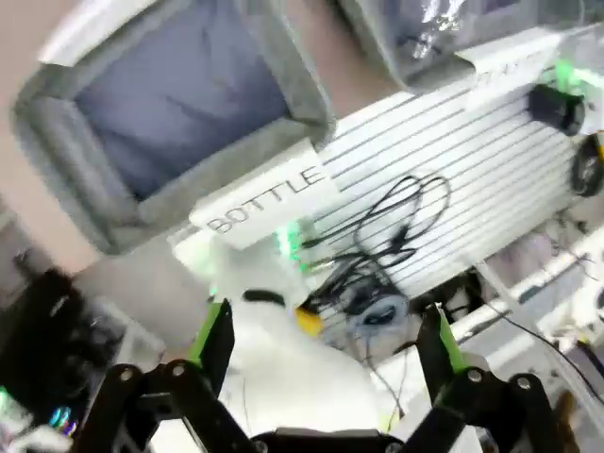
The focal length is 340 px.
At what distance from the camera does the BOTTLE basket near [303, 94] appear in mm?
325 millimeters
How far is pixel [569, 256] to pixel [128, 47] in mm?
1253 millimeters
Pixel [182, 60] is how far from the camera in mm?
326 millimeters
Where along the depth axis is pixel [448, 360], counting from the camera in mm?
104 millimeters
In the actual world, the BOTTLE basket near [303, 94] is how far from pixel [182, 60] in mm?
139 millimeters
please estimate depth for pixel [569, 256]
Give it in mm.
866 millimeters
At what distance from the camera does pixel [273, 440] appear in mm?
79 millimeters
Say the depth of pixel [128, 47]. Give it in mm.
301 millimeters
